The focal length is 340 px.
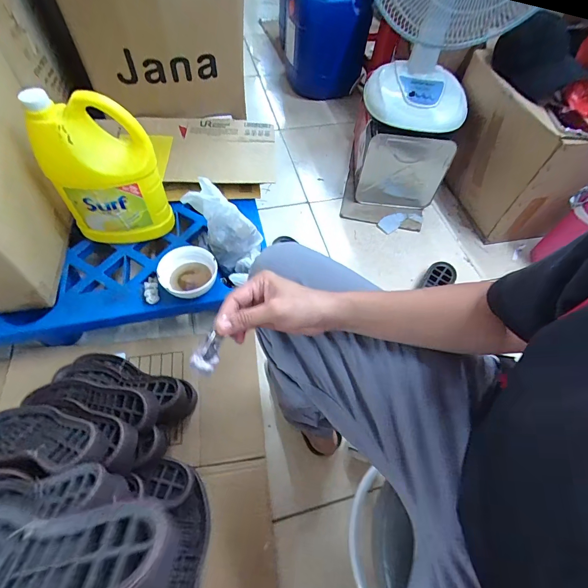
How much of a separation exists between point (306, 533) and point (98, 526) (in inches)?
17.53

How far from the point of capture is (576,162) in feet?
2.63

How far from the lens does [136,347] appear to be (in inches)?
30.53

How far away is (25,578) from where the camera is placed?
27.7cm

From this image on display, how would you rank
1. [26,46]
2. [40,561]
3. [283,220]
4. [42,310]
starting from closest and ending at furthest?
[40,561]
[42,310]
[26,46]
[283,220]

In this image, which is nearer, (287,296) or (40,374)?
(287,296)

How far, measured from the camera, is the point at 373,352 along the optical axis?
1.265ft

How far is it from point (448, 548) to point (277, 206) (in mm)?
922

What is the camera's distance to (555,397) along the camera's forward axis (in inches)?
8.95

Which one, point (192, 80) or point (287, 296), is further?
point (192, 80)

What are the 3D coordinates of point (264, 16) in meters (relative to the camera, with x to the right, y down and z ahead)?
(-0.132, -1.267, 1.561)

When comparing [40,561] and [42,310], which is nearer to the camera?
[40,561]

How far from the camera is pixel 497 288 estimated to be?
0.35m

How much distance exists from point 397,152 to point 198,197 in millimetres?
588

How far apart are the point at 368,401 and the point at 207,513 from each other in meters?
0.43

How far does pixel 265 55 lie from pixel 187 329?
4.507 feet

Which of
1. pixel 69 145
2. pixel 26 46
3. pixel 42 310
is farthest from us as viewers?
pixel 26 46

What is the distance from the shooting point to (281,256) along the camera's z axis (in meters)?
0.42

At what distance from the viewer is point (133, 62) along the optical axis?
0.80 m

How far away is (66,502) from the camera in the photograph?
0.41 m

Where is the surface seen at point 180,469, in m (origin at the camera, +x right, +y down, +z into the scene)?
(-0.197, 0.304, 0.594)

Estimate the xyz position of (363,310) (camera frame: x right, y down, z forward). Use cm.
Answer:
(7.1, 1.6, 34.8)

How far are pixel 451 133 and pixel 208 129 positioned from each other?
0.65m
